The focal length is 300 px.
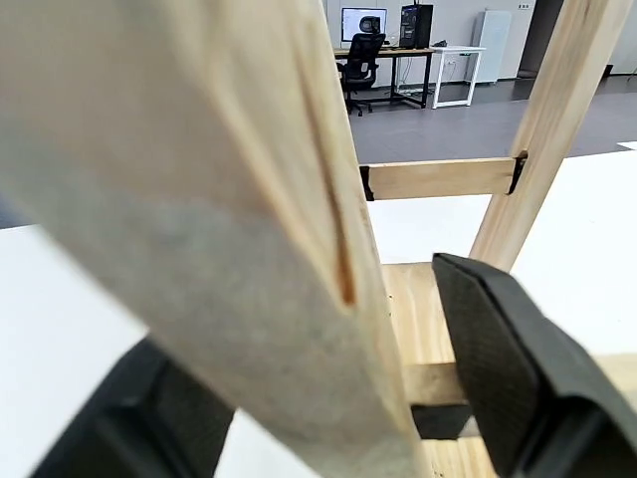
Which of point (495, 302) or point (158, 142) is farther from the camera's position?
point (495, 302)

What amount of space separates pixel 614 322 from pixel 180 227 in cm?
40.8

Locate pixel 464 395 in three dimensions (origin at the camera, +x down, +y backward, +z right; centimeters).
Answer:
(3.6, -7.8, 3.4)

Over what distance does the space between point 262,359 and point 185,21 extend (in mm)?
53

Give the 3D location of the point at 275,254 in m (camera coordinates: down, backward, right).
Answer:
(0.000, -0.047, -0.009)

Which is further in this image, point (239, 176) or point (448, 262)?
point (448, 262)

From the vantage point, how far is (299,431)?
0.214 ft

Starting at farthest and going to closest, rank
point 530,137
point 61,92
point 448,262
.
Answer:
point 530,137, point 448,262, point 61,92

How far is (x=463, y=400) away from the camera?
77 millimetres

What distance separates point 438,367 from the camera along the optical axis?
0.283 feet

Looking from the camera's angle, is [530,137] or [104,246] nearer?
[104,246]

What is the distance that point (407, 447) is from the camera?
0.233ft

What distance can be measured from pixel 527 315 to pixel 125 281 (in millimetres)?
73

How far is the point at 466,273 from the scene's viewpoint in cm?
7.5

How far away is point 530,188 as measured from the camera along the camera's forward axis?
187 mm

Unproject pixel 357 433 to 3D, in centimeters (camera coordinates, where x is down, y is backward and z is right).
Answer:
(3.9, -6.6, 0.6)

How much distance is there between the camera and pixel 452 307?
84 mm

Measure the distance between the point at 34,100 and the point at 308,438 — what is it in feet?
0.243

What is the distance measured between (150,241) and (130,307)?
0.014 metres

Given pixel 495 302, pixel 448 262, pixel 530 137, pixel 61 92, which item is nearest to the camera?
pixel 61 92

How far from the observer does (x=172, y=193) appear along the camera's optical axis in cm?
4.3

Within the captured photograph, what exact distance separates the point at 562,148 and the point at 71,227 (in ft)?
0.768

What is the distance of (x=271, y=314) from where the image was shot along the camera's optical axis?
0.051 m
